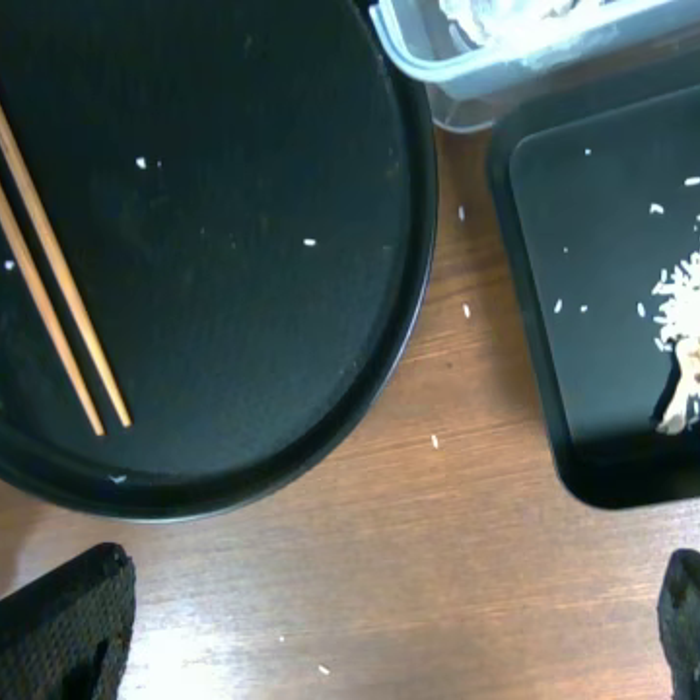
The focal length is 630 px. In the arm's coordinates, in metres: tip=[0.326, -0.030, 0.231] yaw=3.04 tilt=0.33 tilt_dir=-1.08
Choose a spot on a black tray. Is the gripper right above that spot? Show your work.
Black tray: at (245, 90)
Where the gripper would land: (483, 346)
Gap right in the image ≈ -0.124 m
Gap up in the image ≈ 0.130 m
Image right, in the arm's axes = (cos(yaw), sin(yaw)) = (cos(3.04), sin(3.04)) = (-0.995, 0.101)
Image up, in the arm's axes = (-sin(yaw), cos(yaw)) = (-0.101, -0.995)
Move = gap right * image right + gap up * image up = -0.124 * (-0.995, 0.101) + 0.130 * (-0.101, -0.995) = (0.110, -0.142) m
Goal = tip + move = (0.326, -0.030) + (0.110, -0.142) = (0.436, -0.172) m
Distance to move = sqrt(0.110^2 + (-0.142)^2) = 0.180 m
Lined up (within 0.02 m)? 0.180 >= 0.02, so no
